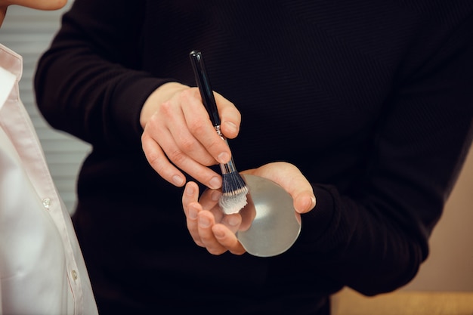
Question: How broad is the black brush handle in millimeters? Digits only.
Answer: 12

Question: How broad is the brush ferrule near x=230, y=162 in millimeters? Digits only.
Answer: 15

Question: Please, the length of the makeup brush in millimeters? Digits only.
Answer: 176

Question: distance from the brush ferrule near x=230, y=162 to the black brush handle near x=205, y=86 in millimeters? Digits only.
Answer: 93

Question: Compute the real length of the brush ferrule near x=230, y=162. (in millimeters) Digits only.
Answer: 52

